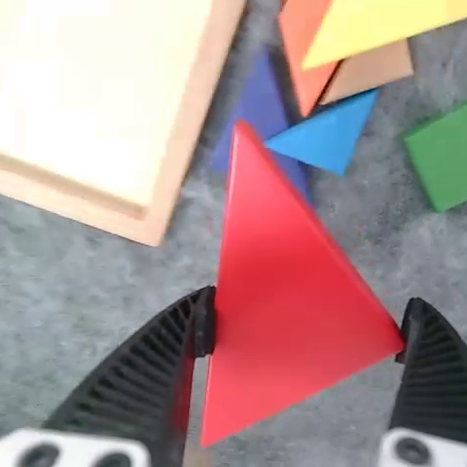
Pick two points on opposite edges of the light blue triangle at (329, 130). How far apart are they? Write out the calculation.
Actual span ≈ 2.2 cm
Opposite edges: (319, 111), (348, 163)
Span in the image = √((348 − 319)² + (163 − 111)²) = 60 px
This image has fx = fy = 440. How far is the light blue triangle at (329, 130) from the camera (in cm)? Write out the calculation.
Distance from the camera = focal length × actual span / span in the image = 440 × 2.2 / 60 = 16.1 cm
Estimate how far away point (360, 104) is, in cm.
16.0
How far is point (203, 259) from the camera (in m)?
0.191
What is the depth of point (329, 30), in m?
0.138
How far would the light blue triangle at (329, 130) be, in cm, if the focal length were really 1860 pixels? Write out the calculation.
Distance from the camera = focal length × actual span / span in the image = 1860 × 2.2 / 60 = 68.2 cm
